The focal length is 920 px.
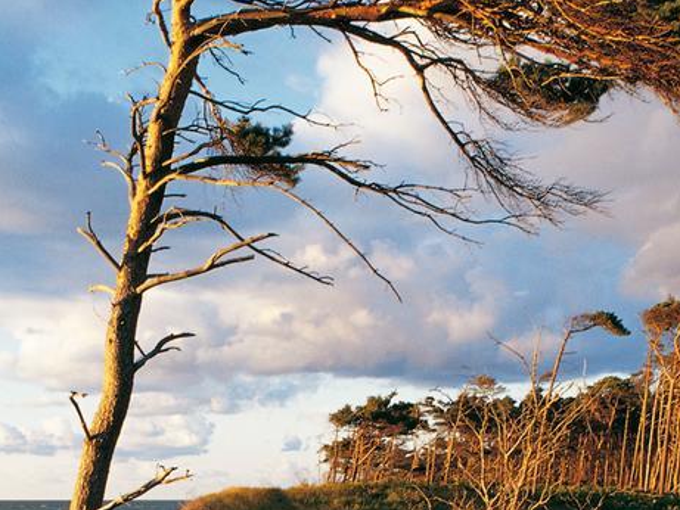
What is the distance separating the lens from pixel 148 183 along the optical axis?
8.17 metres

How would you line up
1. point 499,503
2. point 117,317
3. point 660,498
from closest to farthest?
point 499,503, point 117,317, point 660,498

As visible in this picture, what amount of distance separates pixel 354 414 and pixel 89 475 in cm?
4139

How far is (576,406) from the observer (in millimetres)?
5912

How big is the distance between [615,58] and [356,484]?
25004mm

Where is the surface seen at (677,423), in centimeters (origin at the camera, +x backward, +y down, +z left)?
(-4780, 878, -1764)

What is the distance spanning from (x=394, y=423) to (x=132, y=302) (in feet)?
139

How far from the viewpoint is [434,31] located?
849 centimetres

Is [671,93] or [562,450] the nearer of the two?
[562,450]

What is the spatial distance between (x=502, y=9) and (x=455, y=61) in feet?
2.50

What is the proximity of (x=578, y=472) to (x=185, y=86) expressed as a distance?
188 ft

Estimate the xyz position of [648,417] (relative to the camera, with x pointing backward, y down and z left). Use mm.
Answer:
(-57344, 10159, -19306)

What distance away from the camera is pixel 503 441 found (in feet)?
19.6

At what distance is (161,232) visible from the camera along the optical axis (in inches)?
311

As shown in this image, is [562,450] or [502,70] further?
[502,70]

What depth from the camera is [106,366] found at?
25.5 ft

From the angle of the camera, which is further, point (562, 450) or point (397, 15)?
point (397, 15)

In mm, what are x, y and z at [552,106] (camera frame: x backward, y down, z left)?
(-8973, -1466, -2094)

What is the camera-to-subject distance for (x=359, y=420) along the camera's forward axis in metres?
48.9

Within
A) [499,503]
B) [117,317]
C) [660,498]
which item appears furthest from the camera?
[660,498]

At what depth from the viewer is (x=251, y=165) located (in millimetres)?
8840

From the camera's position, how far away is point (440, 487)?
28982 mm

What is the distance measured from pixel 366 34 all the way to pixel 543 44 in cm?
164
